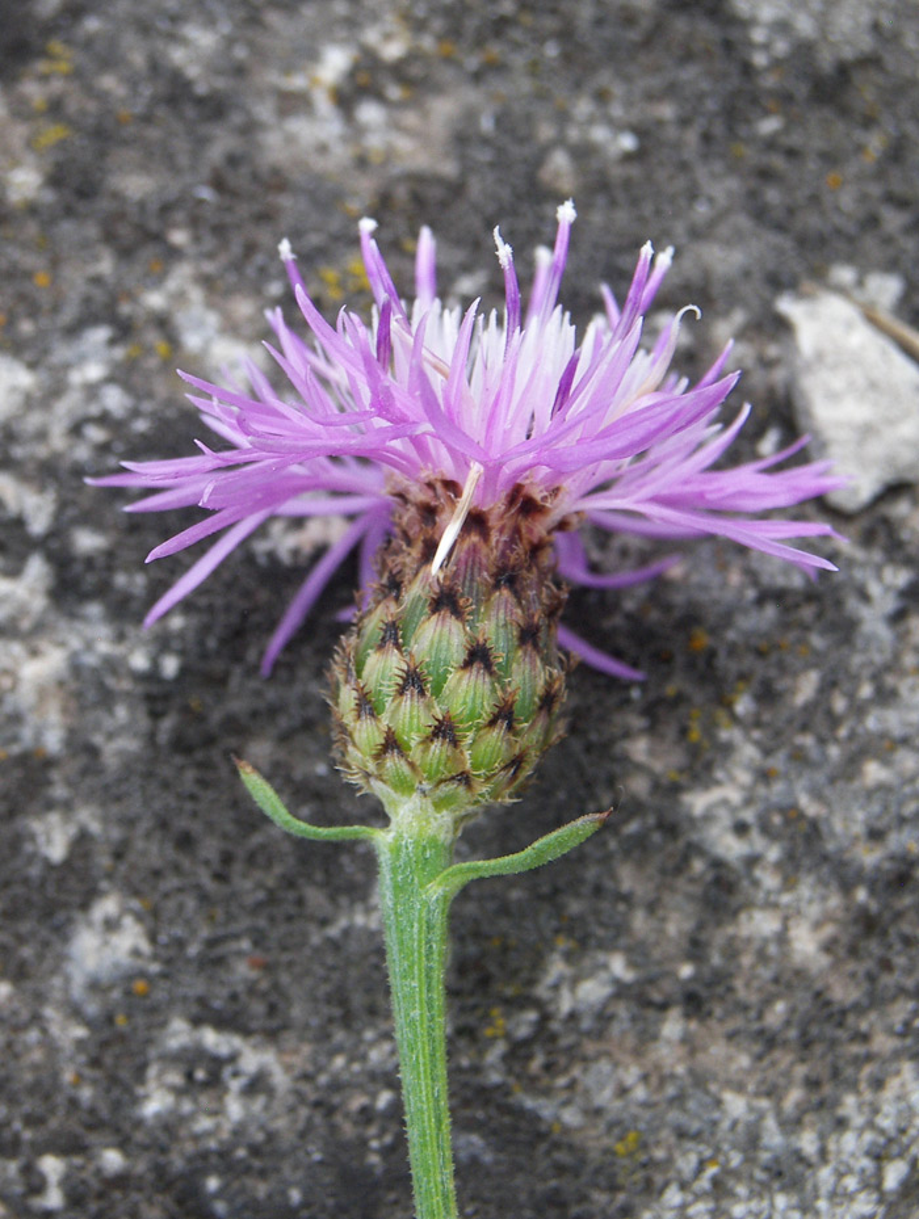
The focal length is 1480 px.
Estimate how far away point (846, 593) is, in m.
0.078
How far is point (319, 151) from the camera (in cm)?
7.9
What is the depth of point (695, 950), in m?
0.075
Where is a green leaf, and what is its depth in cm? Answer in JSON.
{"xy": [521, 857], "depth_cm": 5.9}
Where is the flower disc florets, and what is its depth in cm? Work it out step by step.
Location: (475, 429)
Edge pixels: (103, 482), (801, 445)
Size in pixels = sqrt((801 - 103)**2 + (482 - 445)**2) = 699 px
Actual size ~ 3.0 cm
Depth = focal length * actual size / size in pixels = 1480 * 3.0 / 699 = 6.4 cm
